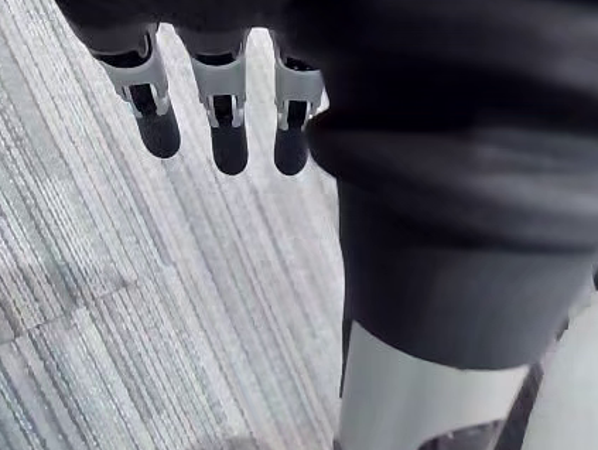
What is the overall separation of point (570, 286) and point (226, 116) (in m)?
0.145

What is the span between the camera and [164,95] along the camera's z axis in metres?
0.162

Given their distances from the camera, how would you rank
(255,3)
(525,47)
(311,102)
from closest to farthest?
(525,47) < (255,3) < (311,102)

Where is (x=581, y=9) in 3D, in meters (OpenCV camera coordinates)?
(0.029, -0.022, 0.043)

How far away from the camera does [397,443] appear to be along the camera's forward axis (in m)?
0.073

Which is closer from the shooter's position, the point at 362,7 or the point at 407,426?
the point at 362,7

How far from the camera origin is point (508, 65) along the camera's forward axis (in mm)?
44

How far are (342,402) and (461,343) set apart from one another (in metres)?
0.029

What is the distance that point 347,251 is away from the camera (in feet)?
0.216

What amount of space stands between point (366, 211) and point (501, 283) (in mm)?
19

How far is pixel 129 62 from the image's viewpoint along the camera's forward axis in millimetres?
136

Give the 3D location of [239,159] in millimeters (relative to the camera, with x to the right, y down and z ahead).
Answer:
(-27, -30, 198)

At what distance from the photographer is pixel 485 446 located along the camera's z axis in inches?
2.86

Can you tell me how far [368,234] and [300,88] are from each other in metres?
0.101

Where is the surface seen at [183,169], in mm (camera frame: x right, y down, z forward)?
(-120, -58, 444)

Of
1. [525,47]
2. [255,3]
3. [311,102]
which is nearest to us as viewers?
[525,47]

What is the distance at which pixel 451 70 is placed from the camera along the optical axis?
46mm

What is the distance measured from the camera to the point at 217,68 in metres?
0.148

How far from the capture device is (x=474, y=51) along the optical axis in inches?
1.76

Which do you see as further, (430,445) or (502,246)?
(430,445)

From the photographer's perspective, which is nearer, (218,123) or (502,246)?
(502,246)

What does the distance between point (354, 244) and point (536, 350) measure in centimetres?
3.1

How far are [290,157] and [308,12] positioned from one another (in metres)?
0.123
